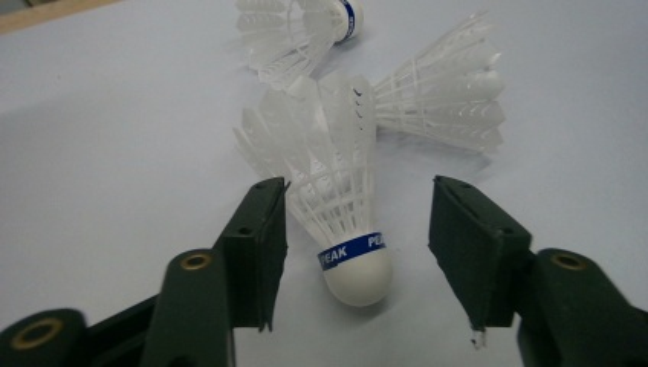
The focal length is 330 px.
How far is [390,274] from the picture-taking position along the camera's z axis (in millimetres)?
121

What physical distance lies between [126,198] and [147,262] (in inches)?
1.62

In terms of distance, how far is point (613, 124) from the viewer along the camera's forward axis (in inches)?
6.74

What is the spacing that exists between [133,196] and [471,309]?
161 mm

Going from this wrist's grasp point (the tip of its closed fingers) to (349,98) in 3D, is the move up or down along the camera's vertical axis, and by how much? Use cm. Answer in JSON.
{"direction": "up", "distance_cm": 3.6}

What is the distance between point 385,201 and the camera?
15.6cm

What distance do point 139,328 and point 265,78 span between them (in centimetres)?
17.7

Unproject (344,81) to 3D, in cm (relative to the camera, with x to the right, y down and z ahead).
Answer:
(0.7, -3.4, 11.2)

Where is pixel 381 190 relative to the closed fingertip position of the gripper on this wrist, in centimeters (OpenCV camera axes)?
(1.8, -0.4, 4.6)

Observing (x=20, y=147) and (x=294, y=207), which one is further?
(x=20, y=147)

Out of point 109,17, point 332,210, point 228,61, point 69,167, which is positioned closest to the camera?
point 332,210

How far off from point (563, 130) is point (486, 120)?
6.6 cm

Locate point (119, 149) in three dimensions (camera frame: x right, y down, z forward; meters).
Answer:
(-0.116, -0.020, 0.187)

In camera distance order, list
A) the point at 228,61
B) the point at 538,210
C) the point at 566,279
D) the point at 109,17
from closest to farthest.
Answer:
1. the point at 566,279
2. the point at 538,210
3. the point at 228,61
4. the point at 109,17

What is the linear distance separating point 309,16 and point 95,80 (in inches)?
6.10

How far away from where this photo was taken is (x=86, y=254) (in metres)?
0.15

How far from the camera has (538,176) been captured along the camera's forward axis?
6.19 inches

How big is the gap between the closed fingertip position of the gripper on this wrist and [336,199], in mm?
8

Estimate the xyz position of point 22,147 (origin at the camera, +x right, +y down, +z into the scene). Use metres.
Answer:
(-0.178, -0.021, 0.194)

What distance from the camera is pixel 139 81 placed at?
221 mm

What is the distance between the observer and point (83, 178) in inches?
6.98

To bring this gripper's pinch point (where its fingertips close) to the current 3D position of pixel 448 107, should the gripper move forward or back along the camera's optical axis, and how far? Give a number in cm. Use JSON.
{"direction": "forward", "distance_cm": 3.1}

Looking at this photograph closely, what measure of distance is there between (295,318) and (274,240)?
0.196 ft

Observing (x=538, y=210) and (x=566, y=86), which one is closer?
(x=538, y=210)

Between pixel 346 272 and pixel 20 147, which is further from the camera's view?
pixel 20 147

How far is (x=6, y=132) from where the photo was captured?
202mm

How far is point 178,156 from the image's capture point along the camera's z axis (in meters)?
0.18
